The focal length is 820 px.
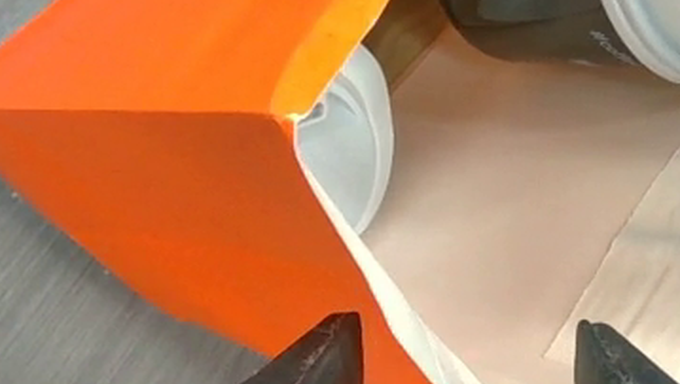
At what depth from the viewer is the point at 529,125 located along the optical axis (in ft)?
0.948

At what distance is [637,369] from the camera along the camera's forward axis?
0.107 meters

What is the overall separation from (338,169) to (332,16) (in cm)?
13.8

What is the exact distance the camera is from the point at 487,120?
1.010 ft

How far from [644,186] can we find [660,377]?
134 mm

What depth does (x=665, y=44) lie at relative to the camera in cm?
20.9

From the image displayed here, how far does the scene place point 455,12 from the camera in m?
0.280

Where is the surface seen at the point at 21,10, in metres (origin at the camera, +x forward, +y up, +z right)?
(0.418, 0.084, -0.146)

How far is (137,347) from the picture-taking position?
1.191 ft

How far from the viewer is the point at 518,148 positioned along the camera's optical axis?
285mm

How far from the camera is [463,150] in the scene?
30.7cm

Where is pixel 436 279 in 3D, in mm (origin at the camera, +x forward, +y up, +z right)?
(265, -29, 32)

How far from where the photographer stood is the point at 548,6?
0.232m

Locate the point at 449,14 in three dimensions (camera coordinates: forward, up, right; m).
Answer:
(0.284, 0.061, 0.039)
